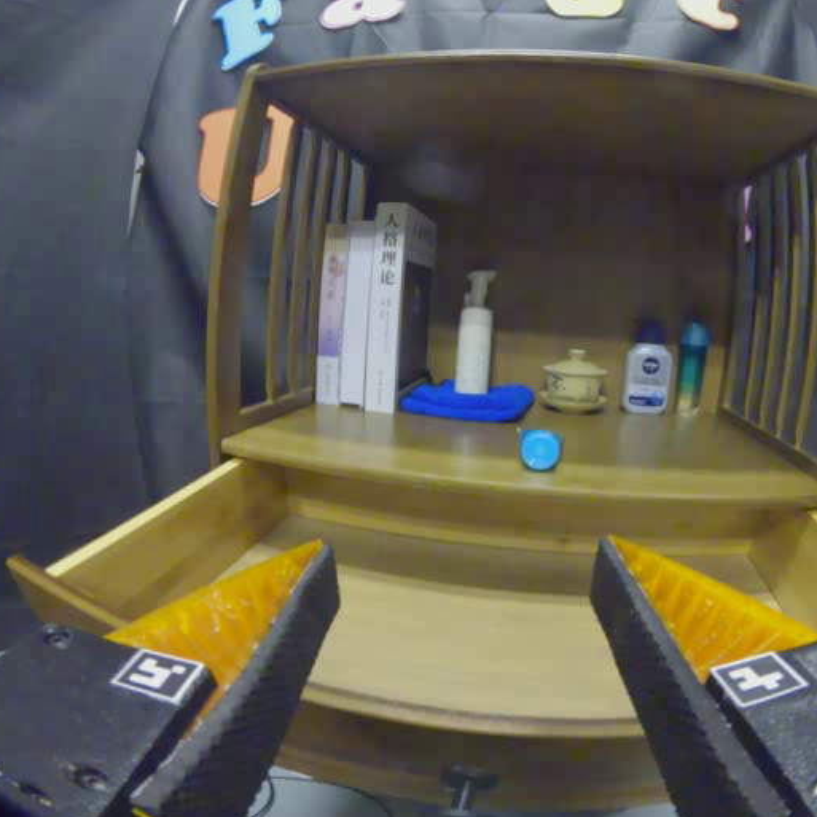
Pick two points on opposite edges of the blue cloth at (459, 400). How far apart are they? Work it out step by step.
Real span ≈ 15.2 cm
Endpoints: (403, 398), (531, 404)
Span in pixels = √((531 - 403)² + (404 - 398)²) = 128 px
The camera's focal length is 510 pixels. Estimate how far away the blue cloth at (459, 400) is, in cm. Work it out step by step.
Depth = focal length · real span / span in pixels = 510 · 15.2 / 128 = 60.6 cm
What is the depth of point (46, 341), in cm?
84.8
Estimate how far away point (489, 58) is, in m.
0.352
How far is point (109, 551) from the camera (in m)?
0.229
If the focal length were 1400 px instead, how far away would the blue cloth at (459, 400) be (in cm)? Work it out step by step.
Depth = focal length · real span / span in pixels = 1400 · 15.2 / 128 = 166.2 cm
